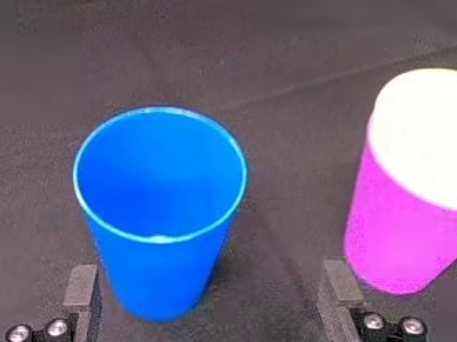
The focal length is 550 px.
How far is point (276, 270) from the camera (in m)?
0.26
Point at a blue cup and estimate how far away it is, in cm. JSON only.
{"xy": [159, 170], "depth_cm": 24.4}
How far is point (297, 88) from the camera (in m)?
0.36
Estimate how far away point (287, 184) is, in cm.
30.2
